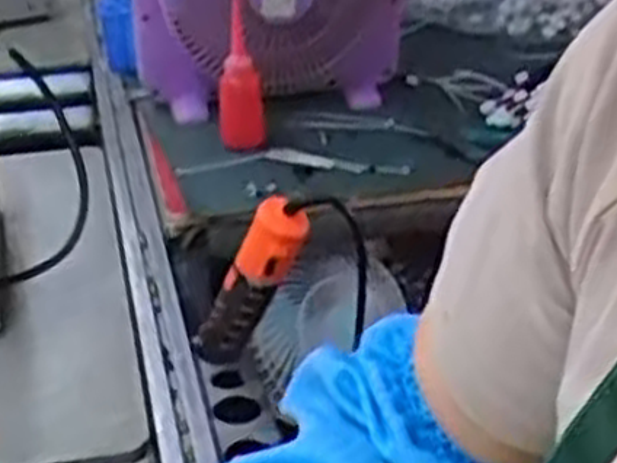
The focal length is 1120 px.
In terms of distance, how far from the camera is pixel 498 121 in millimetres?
1250

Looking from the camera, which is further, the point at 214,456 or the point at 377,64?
the point at 377,64

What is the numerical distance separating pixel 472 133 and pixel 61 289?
479 mm

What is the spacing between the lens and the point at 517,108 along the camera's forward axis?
1267 mm

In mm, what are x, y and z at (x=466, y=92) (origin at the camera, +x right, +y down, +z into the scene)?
(190, -168, 1374)

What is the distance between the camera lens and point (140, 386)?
875mm

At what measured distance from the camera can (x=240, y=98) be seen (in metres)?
1.198

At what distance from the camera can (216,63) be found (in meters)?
1.287

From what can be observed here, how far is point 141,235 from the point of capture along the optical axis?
3.677 feet

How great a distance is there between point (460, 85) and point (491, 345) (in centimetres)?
107.7

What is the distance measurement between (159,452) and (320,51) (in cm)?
58.2

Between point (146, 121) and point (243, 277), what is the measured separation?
0.455m

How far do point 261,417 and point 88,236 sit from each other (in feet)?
0.966

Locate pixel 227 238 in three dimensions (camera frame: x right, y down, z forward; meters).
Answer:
(-0.079, 0.006, 1.097)

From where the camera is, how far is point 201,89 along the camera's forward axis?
129.6 centimetres

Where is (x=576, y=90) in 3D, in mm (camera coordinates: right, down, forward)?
(69, -36, 295)

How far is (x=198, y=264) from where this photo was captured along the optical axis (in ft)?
3.597

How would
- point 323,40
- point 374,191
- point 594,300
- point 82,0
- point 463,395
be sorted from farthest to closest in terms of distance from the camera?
point 82,0
point 323,40
point 374,191
point 463,395
point 594,300

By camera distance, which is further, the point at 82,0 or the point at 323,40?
the point at 82,0

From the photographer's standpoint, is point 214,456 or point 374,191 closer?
point 214,456

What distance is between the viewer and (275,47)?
1191mm

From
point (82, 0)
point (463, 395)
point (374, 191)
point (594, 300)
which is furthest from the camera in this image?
point (82, 0)

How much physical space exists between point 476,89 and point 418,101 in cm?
7.1
